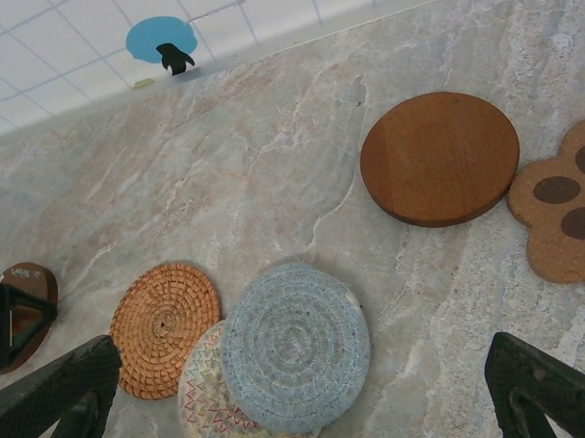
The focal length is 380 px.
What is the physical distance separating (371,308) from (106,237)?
27.6cm

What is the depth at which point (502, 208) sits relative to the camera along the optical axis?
24.9cm

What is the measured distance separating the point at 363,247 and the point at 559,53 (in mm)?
209

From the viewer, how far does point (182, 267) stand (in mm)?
322

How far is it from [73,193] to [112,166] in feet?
0.187

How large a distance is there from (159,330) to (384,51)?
1.030 ft

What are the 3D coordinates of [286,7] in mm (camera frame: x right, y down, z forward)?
(-6, -232, 409)

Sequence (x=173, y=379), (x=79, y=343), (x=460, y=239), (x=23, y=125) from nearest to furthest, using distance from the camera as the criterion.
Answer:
(x=460, y=239), (x=173, y=379), (x=79, y=343), (x=23, y=125)

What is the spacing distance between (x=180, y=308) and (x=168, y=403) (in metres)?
0.070

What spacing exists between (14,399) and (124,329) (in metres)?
0.277

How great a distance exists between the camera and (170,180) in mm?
380

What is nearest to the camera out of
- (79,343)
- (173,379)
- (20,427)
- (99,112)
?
(20,427)

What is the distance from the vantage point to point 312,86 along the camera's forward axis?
0.361 metres

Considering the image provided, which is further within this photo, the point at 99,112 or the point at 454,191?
the point at 99,112

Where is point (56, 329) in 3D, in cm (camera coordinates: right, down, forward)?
(-22.3, 10.5, 35.4)

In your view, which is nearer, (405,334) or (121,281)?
(405,334)

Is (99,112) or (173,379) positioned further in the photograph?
(99,112)

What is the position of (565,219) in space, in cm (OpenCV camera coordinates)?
(16.7, 0.0, 22.7)

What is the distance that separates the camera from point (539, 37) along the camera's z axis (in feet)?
0.956

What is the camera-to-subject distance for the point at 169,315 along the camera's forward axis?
12.10 inches

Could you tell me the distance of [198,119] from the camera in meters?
0.403

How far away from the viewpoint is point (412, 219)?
25.9 cm

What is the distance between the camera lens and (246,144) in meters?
0.361
